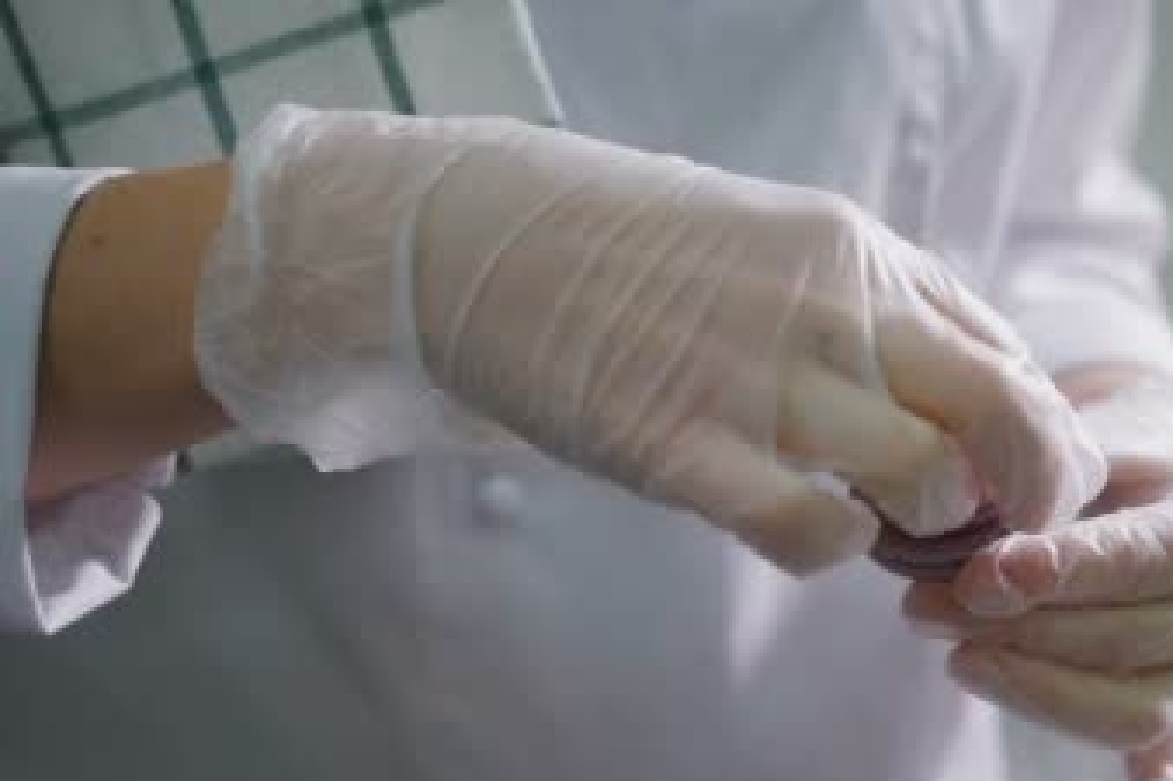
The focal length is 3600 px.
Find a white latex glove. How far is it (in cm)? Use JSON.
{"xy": [619, 331], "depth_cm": 71.7}
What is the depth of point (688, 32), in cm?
85.3
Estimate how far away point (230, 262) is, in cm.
72.7
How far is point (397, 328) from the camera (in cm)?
72.5
